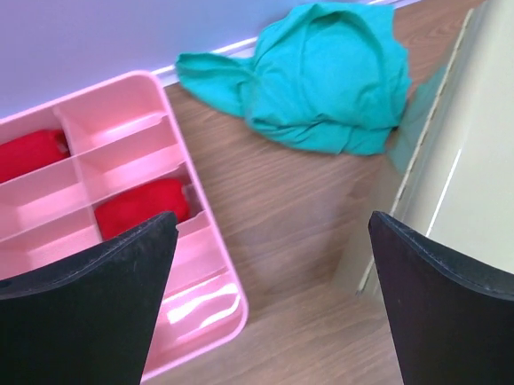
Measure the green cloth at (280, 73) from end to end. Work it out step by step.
Physical size ≈ 31.3 cm
Edges: (175, 67), (409, 82)
Size in pixels = √((409 - 175)² + (82 - 67)²) = 234 px
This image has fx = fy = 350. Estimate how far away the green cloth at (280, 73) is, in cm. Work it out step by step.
Distance from the camera = focal length × physical size / size in pixels = 350 × 31.3 / 234 = 46.8 cm
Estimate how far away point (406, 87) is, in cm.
46.9
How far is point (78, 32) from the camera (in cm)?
37.1
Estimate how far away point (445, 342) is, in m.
0.081
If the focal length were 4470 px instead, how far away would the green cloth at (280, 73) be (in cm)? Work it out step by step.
Distance from the camera = focal length × physical size / size in pixels = 4470 × 31.3 / 234 = 597.9 cm
